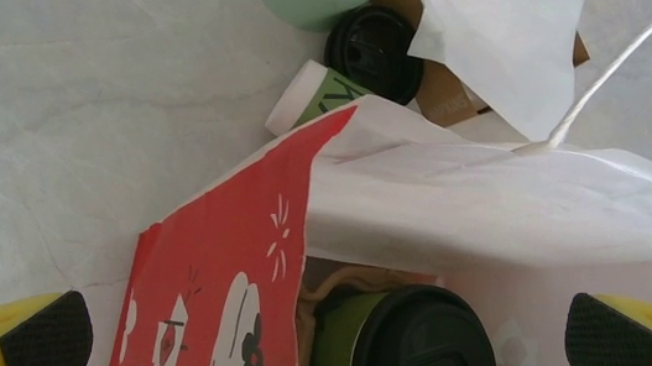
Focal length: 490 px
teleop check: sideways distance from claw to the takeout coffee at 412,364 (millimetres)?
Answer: 45 millimetres to the right
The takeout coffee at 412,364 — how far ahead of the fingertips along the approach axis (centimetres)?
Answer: 10.4 centimetres
